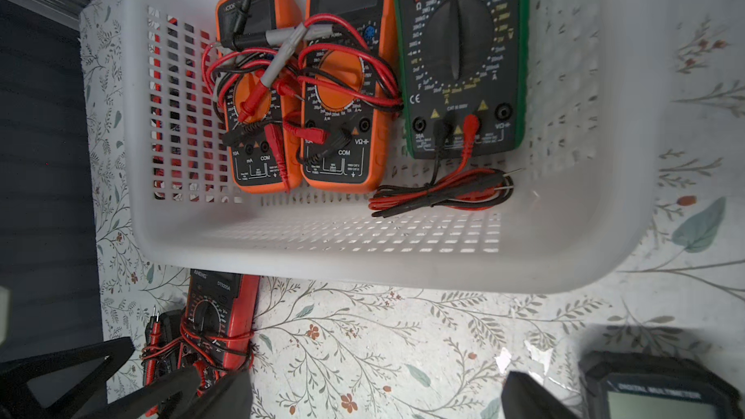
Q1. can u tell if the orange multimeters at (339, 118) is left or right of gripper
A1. My answer: left.

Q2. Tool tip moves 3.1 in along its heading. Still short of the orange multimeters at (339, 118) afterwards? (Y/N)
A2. Y

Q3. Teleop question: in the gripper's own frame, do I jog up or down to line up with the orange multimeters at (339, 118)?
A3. Shift up.

